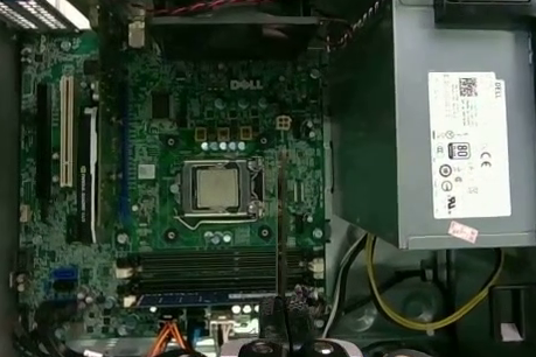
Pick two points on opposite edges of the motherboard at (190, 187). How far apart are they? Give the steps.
Physical size ≈ 24.5 cm
Endpoints: (21, 183), (327, 191)
Apparent size = √((327 − 21)² + (191 − 183)²) = 306 px
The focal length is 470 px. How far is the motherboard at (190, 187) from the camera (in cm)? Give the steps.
Distance from the camera = focal length × physical size ÷ apparent size = 470 × 24.5 ÷ 306 = 37.6 cm
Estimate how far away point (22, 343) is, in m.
0.320
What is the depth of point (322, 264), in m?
0.362
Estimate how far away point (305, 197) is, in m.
0.380
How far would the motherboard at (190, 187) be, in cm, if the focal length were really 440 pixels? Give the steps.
Distance from the camera = focal length × physical size ÷ apparent size = 440 × 24.5 ÷ 306 = 35.2 cm
